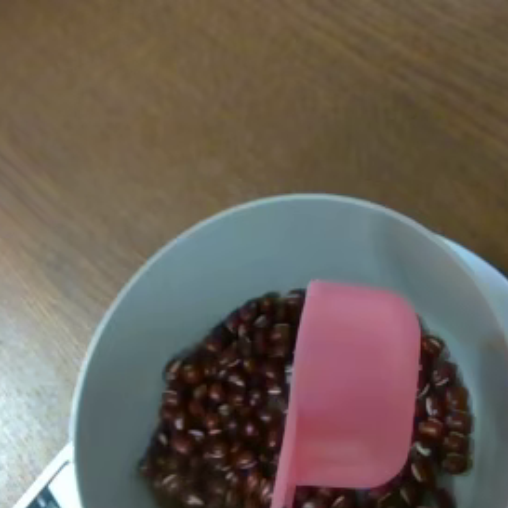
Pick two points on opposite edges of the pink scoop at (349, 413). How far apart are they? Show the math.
Real span ≈ 4.1 cm
Opposite edges: (338, 487), (368, 290)
Apparent span = √((368 − 338)² + (487 − 290)²) = 199 px
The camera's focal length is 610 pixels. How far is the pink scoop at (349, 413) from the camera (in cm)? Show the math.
Depth = focal length × real span ÷ apparent span = 610 × 4.1 ÷ 199 = 12.6 cm
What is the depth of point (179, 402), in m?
0.195
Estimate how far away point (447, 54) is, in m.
0.264
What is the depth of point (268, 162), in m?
0.280
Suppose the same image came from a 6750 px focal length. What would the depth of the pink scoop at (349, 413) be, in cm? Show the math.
Depth = focal length × real span ÷ apparent span = 6750 × 4.1 ÷ 199 = 139.1 cm
